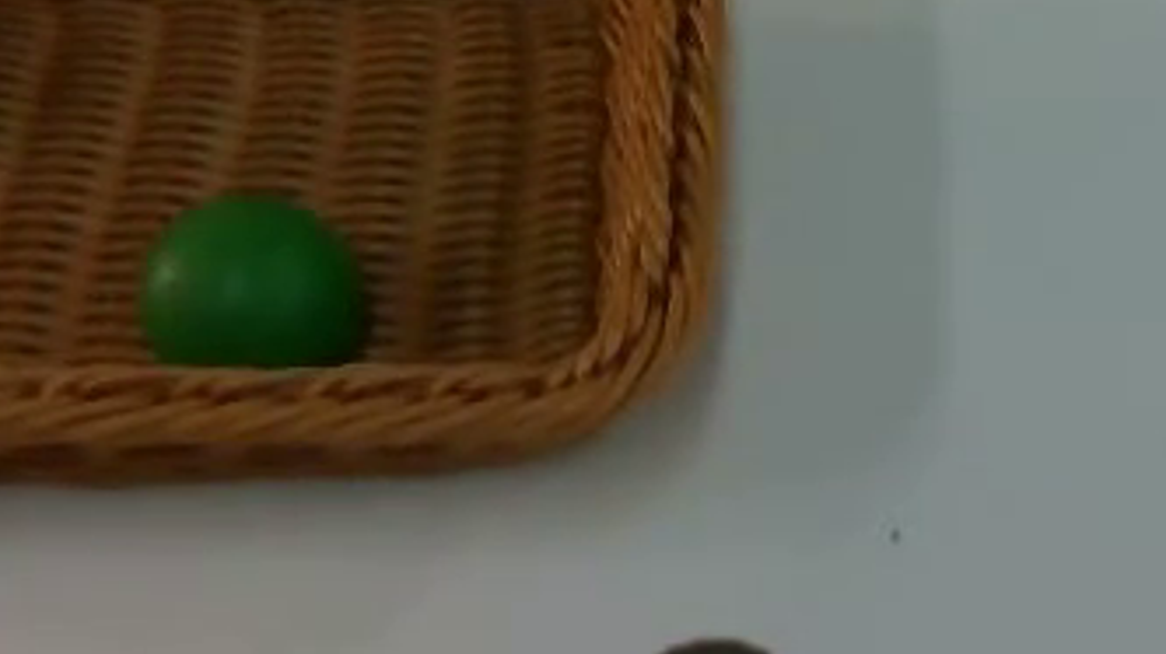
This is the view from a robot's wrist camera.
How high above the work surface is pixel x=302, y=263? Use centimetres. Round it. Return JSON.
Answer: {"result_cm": 5}
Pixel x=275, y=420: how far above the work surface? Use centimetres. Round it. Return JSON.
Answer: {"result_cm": 6}
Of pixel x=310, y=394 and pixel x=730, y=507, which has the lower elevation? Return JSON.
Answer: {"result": "pixel x=730, y=507"}
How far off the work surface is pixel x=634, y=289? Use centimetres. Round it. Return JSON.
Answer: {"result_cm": 6}
